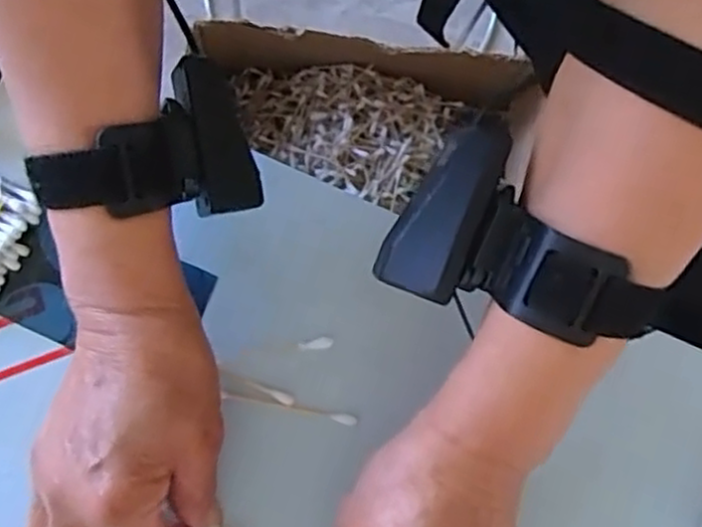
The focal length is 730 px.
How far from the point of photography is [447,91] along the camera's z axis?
766 mm

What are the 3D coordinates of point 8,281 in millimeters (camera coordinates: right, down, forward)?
(-167, 8, 339)

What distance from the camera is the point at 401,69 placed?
73.4cm

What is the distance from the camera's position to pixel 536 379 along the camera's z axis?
0.937ft

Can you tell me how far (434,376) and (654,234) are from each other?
129 mm

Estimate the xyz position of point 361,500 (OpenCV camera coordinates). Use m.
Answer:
(0.002, 0.095, 0.308)

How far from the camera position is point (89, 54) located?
0.253 metres

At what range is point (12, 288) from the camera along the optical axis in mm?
340

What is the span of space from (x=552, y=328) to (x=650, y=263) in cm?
4.0

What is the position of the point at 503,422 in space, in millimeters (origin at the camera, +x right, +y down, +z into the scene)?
(56, 58, 291)

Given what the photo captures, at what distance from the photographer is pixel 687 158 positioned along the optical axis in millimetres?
256

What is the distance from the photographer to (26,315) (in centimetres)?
34.3

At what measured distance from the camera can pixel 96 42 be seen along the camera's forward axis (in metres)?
0.253

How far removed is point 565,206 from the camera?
0.270 metres

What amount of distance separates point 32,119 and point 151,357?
0.333ft

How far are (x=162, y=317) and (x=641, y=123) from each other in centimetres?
18.8
